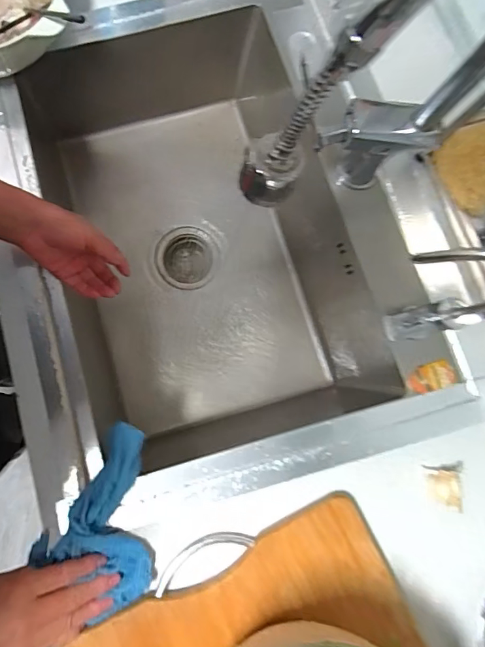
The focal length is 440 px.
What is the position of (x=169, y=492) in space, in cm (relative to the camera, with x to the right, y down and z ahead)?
(-8.6, 17.8, 49.8)

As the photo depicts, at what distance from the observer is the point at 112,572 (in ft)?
1.54

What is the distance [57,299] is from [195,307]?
0.27 m

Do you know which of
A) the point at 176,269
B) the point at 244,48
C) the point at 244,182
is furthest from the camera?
the point at 176,269

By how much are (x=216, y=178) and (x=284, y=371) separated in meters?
0.34

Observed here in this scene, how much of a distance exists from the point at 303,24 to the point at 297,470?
1.883 feet

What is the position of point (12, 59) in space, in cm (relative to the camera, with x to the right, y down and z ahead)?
(-27.6, -31.8, 45.9)

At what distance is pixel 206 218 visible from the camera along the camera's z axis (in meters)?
0.74

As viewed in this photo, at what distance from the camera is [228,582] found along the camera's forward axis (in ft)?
1.58

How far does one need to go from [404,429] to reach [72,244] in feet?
1.40

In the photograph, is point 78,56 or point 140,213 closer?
point 78,56

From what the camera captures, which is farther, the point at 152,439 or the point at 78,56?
the point at 152,439

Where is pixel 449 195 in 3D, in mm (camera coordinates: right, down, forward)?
(241, -162, 568)

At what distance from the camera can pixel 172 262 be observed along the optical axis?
787 millimetres

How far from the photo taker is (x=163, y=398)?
2.293 feet

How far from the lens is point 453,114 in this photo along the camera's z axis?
51.2cm

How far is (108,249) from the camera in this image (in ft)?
1.62

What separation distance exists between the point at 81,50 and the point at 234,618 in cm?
69.9

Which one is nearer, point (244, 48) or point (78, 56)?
point (78, 56)

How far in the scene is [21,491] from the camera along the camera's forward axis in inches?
45.63

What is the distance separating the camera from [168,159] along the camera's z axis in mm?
743

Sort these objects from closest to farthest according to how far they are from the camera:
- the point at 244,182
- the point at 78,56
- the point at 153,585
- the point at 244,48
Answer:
the point at 244,182
the point at 153,585
the point at 78,56
the point at 244,48

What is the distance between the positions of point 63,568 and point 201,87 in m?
0.71
